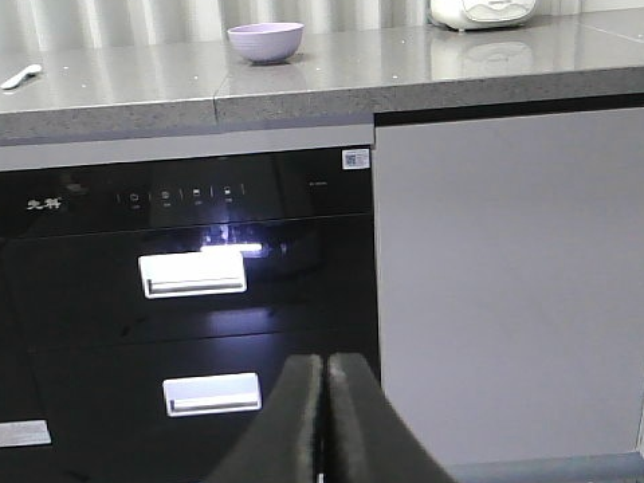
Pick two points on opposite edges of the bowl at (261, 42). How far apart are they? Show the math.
Physical size ≈ 11.6 cm
Edges: (231, 42), (299, 42)
Size in the image = 299 - 231 = 68 px
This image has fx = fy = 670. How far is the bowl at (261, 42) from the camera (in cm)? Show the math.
Distance = focal length * physical size / size in the image = 670 * 11.6 / 68 = 114.3 cm
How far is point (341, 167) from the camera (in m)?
0.99
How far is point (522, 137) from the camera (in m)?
0.97
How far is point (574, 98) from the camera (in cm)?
95.3
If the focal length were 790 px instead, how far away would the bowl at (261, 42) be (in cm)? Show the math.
Distance = focal length * physical size / size in the image = 790 * 11.6 / 68 = 134.8 cm
